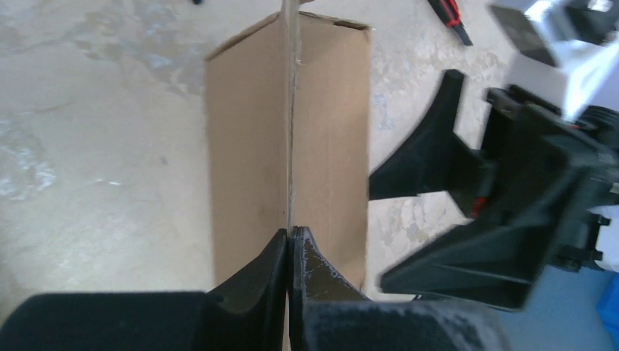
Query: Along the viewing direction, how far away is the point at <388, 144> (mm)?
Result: 475 mm
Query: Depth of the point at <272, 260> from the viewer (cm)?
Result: 10 cm
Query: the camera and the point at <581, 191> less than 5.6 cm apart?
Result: nope
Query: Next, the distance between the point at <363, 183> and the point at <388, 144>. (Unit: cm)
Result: 26 cm
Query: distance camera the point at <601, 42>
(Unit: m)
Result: 0.15 m
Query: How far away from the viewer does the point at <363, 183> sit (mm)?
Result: 232 mm
